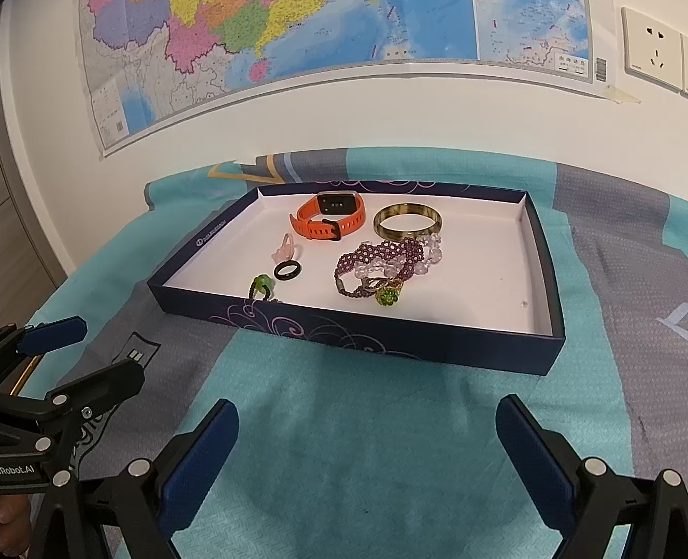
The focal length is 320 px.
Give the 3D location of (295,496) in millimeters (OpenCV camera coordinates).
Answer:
(-24, 98, 120)

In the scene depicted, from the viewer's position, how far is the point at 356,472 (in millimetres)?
125

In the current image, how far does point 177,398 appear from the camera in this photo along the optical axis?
0.571 feet

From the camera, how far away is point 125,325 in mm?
244

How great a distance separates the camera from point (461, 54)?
26.9cm

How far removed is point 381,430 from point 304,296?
118 millimetres

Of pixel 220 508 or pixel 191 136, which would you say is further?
pixel 191 136

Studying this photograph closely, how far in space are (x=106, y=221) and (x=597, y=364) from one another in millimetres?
1039

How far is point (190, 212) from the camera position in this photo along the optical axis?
44.7 centimetres

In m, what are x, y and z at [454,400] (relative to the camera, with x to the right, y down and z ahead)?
(0.056, 0.061, 0.145)

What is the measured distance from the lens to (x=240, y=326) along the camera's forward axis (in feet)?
0.697

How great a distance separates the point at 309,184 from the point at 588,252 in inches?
11.38

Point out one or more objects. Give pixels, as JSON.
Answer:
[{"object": "green bead ring", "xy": [261, 284]}, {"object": "purple bead bracelet", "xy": [378, 260]}, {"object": "black ring", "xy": [287, 270]}, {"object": "orange watch", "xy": [330, 216]}, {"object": "green-stone ring", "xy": [387, 294]}, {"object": "brown bangle", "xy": [408, 220]}]

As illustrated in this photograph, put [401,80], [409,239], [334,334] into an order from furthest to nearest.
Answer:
[401,80]
[409,239]
[334,334]

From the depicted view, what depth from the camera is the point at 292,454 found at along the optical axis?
5.41 inches

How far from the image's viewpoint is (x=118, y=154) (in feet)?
1.783

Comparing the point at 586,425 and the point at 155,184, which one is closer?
the point at 586,425

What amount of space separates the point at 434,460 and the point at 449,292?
0.117 m
